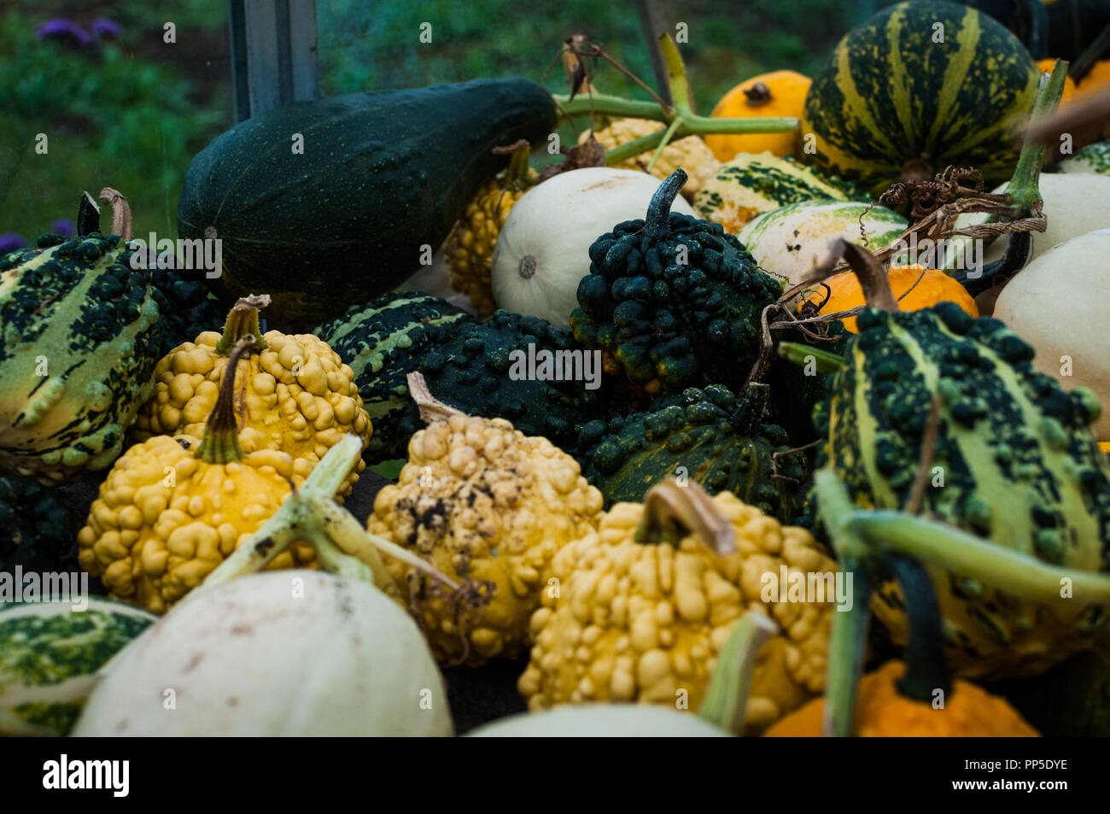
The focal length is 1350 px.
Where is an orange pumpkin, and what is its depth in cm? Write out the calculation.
Pixel: (913, 714)
Endpoints: (770, 728), (1036, 732)
Apparent size = √((1036 − 770)² + (732 − 728)²) = 266 px
True size ≈ 7.4 cm
Depth = focal length × true size / apparent size = 1350 × 7.4 / 266 = 37.6 cm
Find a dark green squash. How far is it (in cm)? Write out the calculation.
Pixel: (351, 188)
Endpoints: (188, 237), (551, 104)
Apparent size = √((551 − 188)² + (237 − 104)²) = 387 px
True size ≈ 18.3 cm
Depth = focal length × true size / apparent size = 1350 × 18.3 / 387 = 63.8 cm
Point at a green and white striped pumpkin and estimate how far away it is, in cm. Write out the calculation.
Pixel: (814, 233)
Endpoints: (744, 247), (902, 218)
Apparent size = √((902 − 744)² + (247 − 218)²) = 161 px
True size ≈ 7.6 cm
Depth = focal length × true size / apparent size = 1350 × 7.6 / 161 = 63.7 cm
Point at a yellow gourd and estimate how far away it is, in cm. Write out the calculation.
Pixel: (677, 606)
Endpoints: (533, 626), (835, 577)
Apparent size = √((835 − 533)² + (626 − 577)²) = 306 px
True size ≈ 9.1 cm
Depth = focal length × true size / apparent size = 1350 × 9.1 / 306 = 40.1 cm
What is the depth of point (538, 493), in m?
0.463
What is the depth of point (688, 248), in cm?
55.7
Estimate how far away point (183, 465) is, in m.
0.462
